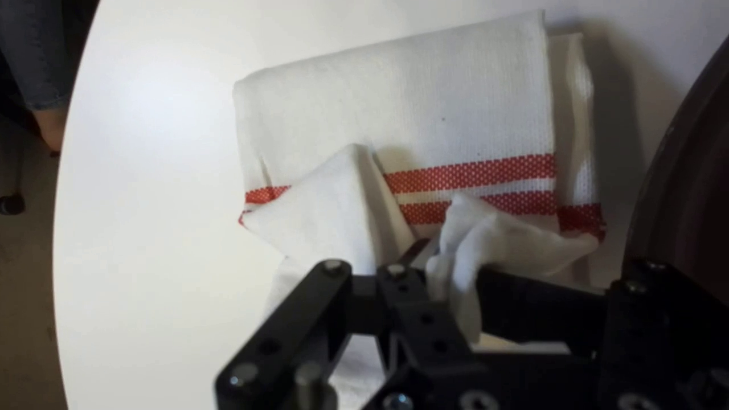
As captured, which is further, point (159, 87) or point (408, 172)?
point (159, 87)

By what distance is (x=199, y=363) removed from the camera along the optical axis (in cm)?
28.4

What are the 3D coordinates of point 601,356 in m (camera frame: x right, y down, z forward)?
(0.050, 0.031, 0.087)

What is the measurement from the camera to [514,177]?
0.168 m

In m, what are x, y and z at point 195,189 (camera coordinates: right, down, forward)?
(-0.105, -0.010, 0.261)

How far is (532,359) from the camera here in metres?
0.092

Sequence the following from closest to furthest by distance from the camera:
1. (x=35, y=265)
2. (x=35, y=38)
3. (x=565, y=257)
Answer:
1. (x=565, y=257)
2. (x=35, y=38)
3. (x=35, y=265)

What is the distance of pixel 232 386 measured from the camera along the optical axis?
8.3 centimetres

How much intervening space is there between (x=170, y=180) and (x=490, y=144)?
19.9 cm

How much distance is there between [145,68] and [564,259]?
0.827ft

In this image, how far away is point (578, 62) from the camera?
0.167 m

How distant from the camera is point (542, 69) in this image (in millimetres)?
162

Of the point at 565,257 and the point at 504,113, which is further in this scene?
the point at 504,113

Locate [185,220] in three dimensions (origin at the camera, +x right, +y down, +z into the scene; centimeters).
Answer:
(-11.4, 0.9, 26.8)

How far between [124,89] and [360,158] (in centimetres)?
17.6

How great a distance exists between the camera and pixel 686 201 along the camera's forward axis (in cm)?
16.0

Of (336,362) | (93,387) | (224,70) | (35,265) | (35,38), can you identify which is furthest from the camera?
(35,265)

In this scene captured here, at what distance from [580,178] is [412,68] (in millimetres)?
83

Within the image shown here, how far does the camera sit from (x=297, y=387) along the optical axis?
0.088 metres

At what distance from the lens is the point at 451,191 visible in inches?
7.03

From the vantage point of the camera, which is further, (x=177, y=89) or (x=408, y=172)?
(x=177, y=89)

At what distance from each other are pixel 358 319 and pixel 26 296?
182.7cm

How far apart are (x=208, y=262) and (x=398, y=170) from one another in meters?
0.152
